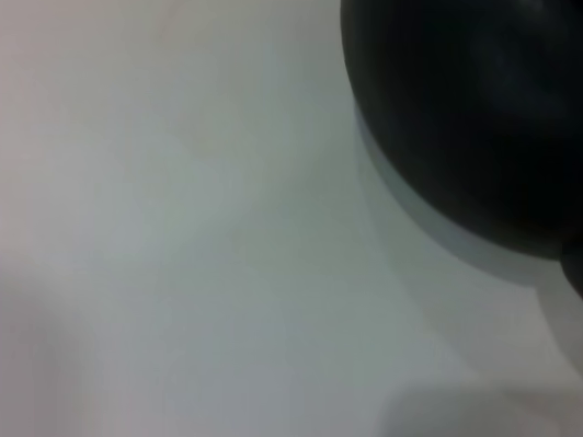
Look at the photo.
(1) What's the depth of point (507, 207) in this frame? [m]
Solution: approx. 0.156 m
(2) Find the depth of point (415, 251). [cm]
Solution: approx. 21.3 cm
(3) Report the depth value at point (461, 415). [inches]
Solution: approx. 8.1 in
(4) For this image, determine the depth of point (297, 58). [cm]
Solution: approx. 21.7 cm
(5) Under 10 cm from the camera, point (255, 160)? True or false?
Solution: false
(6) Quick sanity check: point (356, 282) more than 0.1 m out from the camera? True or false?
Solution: true
